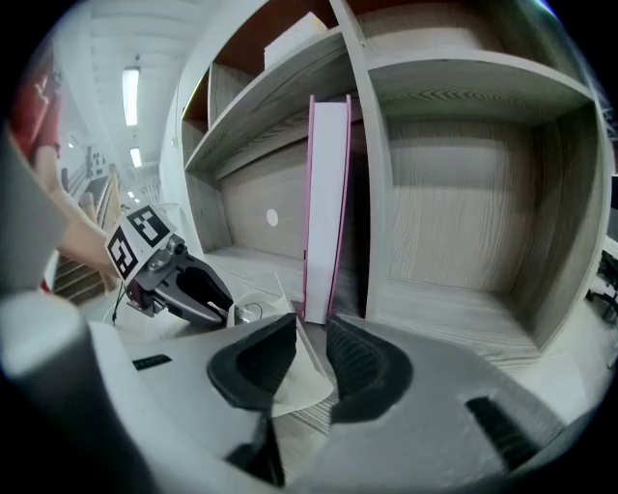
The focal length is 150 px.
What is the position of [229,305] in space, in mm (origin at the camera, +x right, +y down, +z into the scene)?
(-130, 100, 205)

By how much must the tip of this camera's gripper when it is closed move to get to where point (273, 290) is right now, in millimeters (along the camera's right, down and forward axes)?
(-64, 38, 159)

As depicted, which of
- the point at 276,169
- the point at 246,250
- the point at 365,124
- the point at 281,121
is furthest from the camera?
the point at 246,250

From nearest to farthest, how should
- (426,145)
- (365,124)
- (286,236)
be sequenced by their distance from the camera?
(365,124) < (426,145) < (286,236)

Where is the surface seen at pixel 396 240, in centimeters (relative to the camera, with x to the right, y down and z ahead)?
(14.9, -0.4, 23.2)

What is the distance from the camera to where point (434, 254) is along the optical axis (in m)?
0.201

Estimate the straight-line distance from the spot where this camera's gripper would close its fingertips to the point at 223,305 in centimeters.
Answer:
17.2

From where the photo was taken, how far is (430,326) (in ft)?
0.468

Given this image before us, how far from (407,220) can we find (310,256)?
0.183 metres

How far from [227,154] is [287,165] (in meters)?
0.242

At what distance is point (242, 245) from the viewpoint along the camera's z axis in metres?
0.550

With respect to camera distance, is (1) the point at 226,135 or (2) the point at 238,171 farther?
(2) the point at 238,171

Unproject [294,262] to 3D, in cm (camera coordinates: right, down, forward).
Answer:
(-4.1, 5.1, 37.1)

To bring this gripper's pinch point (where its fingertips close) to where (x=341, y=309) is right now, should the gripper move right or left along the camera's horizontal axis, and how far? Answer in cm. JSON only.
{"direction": "right", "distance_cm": 5.1}

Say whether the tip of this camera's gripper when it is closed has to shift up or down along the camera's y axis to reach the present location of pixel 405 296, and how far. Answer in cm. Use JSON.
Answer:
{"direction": "down", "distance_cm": 3.4}

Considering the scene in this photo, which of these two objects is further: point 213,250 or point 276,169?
point 213,250

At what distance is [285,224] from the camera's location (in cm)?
37.8

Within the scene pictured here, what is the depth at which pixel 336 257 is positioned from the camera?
0.132 meters

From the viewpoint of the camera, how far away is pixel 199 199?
0.463 m

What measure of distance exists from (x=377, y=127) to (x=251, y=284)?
32.5 cm

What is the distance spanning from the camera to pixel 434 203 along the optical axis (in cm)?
18.0

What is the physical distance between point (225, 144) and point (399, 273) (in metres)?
0.506

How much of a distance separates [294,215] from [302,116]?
21.7 centimetres

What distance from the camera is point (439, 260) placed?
197 millimetres

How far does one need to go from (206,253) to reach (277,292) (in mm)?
445

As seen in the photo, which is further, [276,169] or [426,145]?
[276,169]

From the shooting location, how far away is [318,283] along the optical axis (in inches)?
5.78
